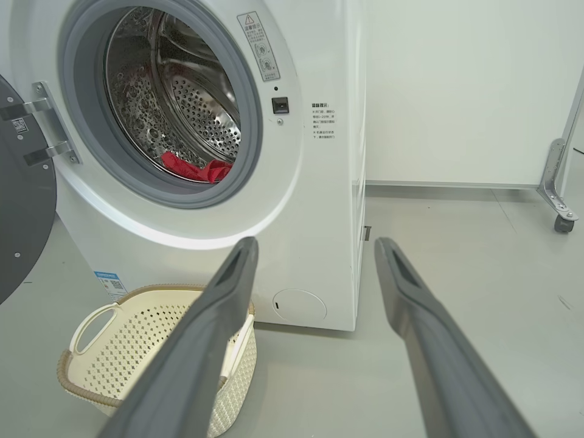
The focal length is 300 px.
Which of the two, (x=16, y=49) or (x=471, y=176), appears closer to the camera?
(x=16, y=49)

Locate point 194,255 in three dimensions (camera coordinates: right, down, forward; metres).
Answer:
(-0.170, 0.064, 0.531)

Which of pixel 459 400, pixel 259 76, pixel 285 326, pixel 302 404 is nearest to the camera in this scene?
pixel 459 400

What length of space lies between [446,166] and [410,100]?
0.23m

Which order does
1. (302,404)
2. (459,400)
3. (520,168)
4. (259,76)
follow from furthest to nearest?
1. (520,168)
2. (302,404)
3. (259,76)
4. (459,400)

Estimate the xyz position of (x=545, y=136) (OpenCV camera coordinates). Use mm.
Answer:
(690, -225, 776)

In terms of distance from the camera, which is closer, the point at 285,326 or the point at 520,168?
the point at 285,326

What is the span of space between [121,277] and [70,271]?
1.253ft

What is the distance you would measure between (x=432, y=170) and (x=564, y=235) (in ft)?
1.25

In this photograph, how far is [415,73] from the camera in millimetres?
779

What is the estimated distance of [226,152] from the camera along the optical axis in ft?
2.57

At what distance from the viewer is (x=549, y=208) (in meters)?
0.84

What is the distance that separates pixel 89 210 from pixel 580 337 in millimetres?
901

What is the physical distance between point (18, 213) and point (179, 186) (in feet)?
0.73

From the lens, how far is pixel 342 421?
1.439 feet

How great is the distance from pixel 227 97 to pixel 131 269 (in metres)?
0.44

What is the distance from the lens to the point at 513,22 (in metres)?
0.66

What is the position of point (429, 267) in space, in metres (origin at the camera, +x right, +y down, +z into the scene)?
(0.326, 0.118, 0.704)

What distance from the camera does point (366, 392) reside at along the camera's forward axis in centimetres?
47.3

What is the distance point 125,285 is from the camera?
629 millimetres

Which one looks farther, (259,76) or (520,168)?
(520,168)

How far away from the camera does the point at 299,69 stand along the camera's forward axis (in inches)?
12.89

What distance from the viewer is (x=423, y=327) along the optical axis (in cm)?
6.8
